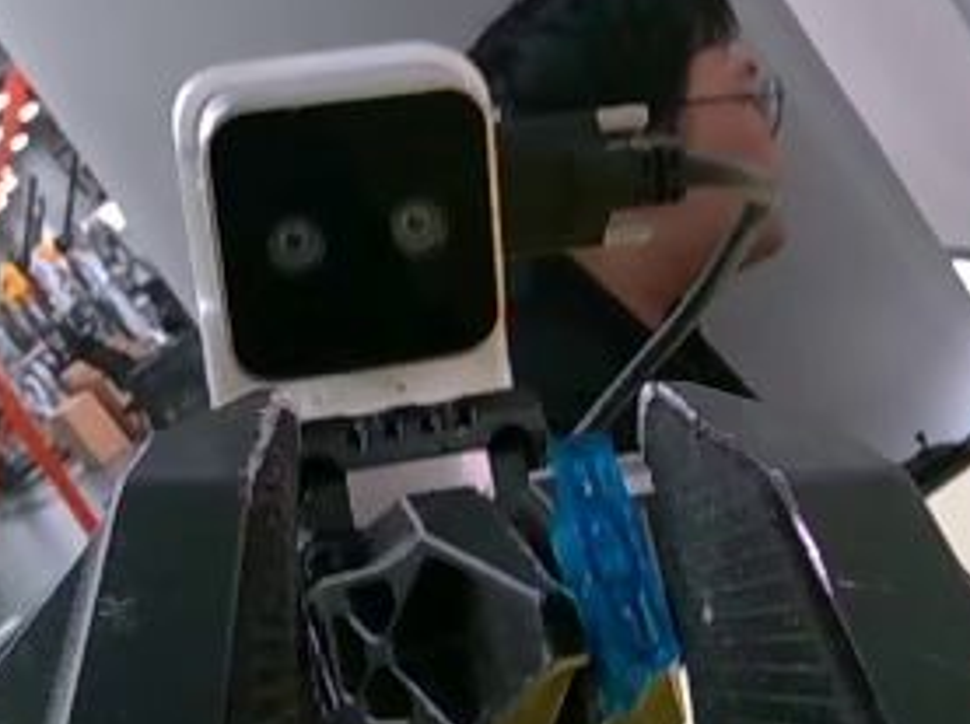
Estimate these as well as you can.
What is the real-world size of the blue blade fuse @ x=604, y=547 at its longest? about 2.1 cm
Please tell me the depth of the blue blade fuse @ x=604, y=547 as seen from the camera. about 10.2 cm
